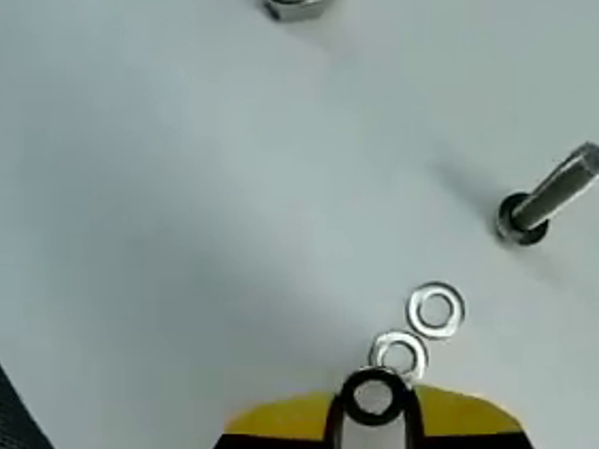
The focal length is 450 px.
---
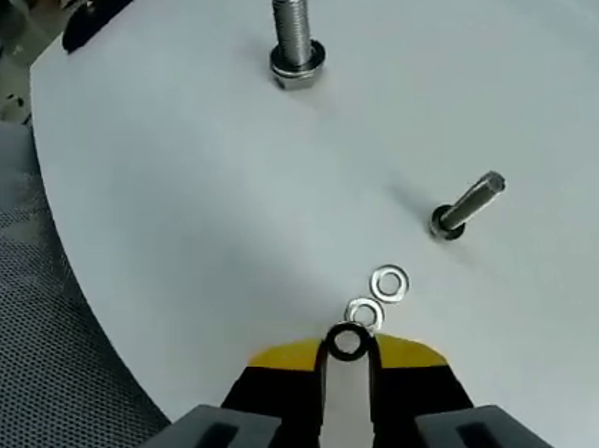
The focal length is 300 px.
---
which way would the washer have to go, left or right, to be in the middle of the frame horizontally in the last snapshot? left
